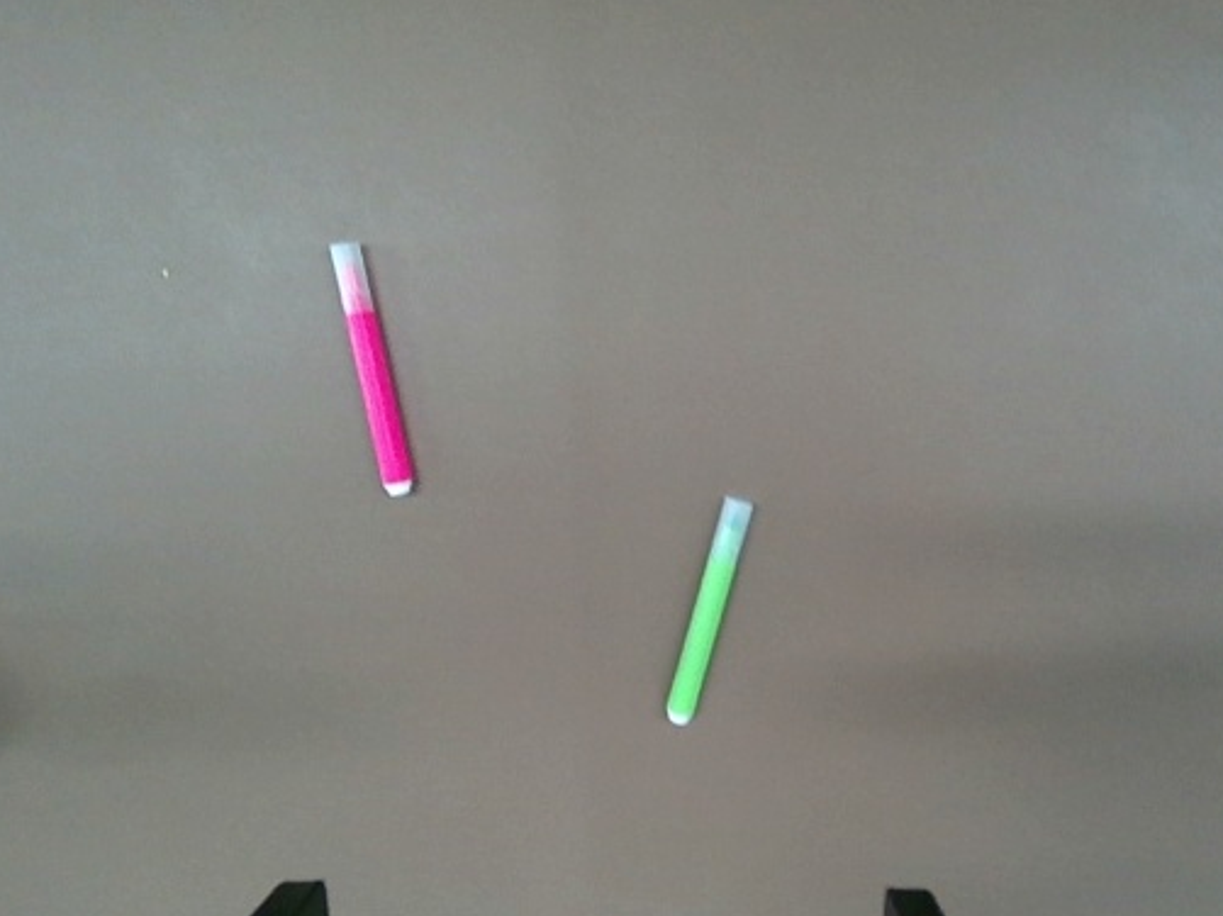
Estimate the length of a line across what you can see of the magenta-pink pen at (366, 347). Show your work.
Physical size ≈ 13.6 cm
Endpoints: (341, 242), (403, 495)
Apparent size = sqrt((403 - 341)^2 + (495 - 242)^2) = 260 px
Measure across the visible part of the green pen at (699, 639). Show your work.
Physical size ≈ 13.5 cm
Endpoints: (676, 724), (740, 499)
Apparent size = sqrt((740 - 676)^2 + (724 - 499)^2) = 234 px
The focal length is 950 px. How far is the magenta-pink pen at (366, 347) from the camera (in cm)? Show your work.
Distance from the camera = focal length * physical size / apparent size = 950 * 13.6 / 260 = 49.7 cm
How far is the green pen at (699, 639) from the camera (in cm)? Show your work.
Distance from the camera = focal length * physical size / apparent size = 950 * 13.5 / 234 = 54.8 cm
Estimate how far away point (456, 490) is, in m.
0.523
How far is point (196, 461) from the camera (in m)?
0.525
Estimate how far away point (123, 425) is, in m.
0.521
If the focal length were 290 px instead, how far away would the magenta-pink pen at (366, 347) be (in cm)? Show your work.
Distance from the camera = focal length * physical size / apparent size = 290 * 13.6 / 260 = 15.2 cm
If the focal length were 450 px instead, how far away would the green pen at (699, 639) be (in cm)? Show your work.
Distance from the camera = focal length * physical size / apparent size = 450 * 13.5 / 234 = 26.0 cm
